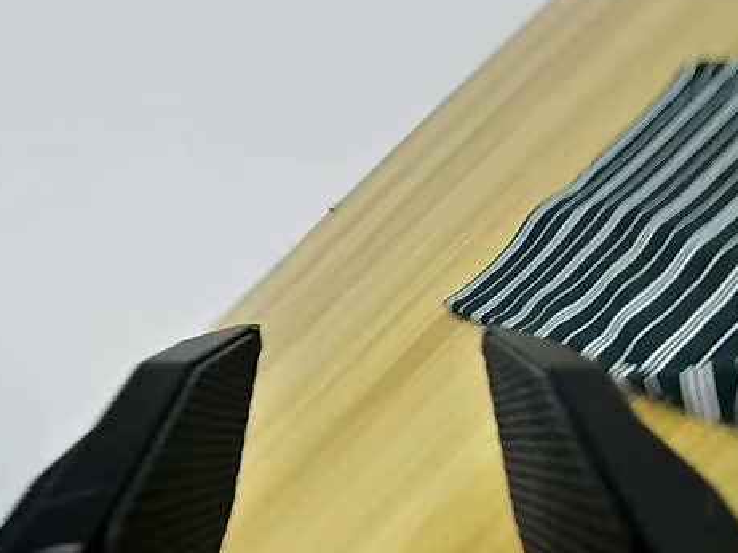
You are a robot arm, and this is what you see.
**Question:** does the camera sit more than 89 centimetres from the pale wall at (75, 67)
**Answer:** No

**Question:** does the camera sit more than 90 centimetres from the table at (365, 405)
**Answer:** No

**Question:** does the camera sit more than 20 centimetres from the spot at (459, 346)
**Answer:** Yes

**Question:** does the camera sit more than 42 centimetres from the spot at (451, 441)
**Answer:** No

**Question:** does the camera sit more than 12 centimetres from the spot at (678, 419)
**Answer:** Yes

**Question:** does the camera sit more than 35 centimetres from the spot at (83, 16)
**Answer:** Yes

